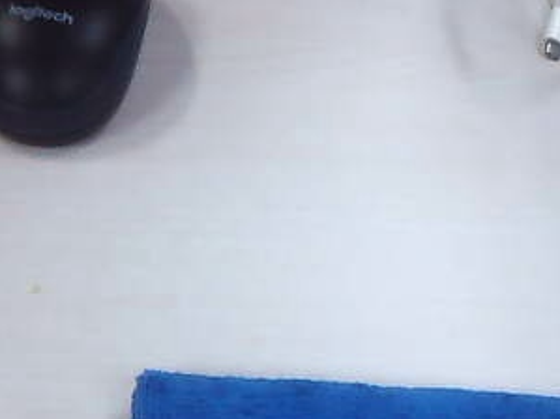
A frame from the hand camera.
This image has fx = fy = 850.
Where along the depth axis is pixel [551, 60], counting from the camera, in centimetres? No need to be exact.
40cm
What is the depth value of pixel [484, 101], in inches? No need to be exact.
15in
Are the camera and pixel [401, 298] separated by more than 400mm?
no
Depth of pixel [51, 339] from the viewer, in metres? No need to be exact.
0.26m
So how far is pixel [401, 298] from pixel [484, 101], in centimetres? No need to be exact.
13cm
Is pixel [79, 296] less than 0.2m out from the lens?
no
